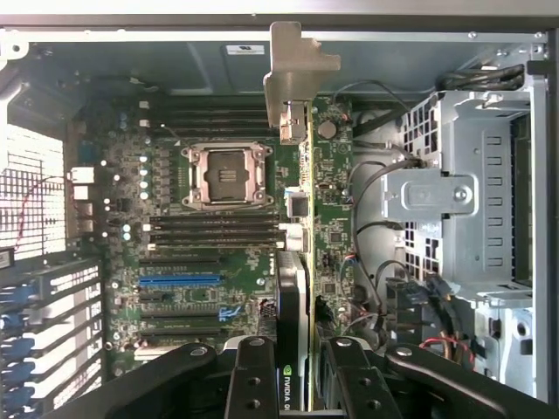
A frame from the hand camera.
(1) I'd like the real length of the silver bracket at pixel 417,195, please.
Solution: 0.088 m
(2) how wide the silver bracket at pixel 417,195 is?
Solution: 0.048 m
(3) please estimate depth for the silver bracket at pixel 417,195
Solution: 0.316 m
